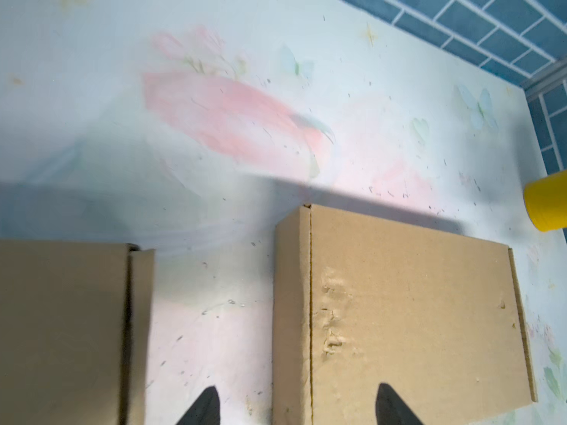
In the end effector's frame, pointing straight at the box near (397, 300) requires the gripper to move down.
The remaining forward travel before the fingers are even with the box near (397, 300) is 10.7 cm.
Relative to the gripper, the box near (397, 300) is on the right.
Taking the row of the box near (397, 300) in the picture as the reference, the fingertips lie below it.
